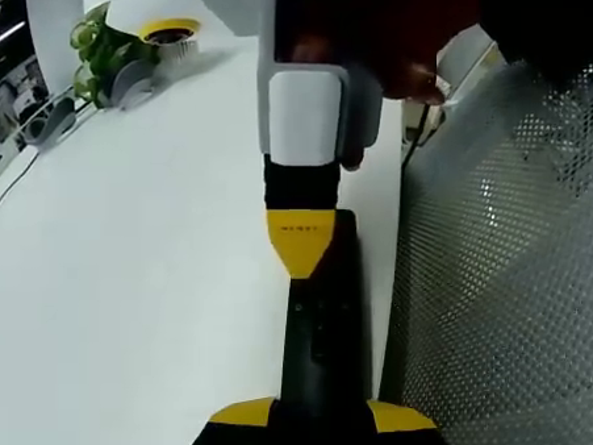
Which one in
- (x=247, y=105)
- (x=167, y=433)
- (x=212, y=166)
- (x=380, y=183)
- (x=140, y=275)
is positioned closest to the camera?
(x=167, y=433)

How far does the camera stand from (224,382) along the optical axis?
0.119 metres

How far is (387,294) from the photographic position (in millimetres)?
144

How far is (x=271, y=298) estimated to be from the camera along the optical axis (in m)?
0.148

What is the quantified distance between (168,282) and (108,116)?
472mm

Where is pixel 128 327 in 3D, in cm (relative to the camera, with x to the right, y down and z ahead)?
(-10.8, 6.1, 14.3)

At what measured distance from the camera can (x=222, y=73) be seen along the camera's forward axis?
45.5cm

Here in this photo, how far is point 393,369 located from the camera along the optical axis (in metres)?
0.122

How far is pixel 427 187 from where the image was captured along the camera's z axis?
6.98 inches

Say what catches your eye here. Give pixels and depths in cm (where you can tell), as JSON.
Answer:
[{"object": "white table", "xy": [113, 306], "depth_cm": 15.3}, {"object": "green plant", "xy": [100, 45]}, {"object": "black remote control", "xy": [318, 325], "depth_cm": 12.0}]

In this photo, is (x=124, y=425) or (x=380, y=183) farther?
(x=380, y=183)

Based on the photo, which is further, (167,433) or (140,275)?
(140,275)

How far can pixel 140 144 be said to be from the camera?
301mm

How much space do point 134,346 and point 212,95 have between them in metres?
0.356

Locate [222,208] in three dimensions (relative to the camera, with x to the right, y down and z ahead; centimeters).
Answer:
(-5.4, -1.1, 20.0)

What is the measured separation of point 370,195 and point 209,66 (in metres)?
0.516

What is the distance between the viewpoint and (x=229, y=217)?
193 millimetres

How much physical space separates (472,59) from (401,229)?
848 millimetres
